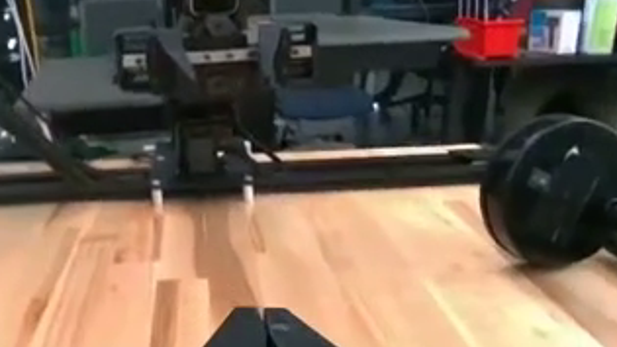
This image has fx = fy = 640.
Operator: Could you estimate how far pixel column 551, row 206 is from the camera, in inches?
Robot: 22 in.
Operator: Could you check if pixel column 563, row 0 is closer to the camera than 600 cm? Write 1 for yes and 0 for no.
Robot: 1
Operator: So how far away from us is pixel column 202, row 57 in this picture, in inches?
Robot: 23 in.
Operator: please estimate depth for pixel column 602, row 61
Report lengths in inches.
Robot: 101 in.
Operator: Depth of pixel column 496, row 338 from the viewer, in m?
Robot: 0.46 m.
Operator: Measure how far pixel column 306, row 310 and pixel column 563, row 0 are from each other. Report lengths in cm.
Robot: 238 cm.
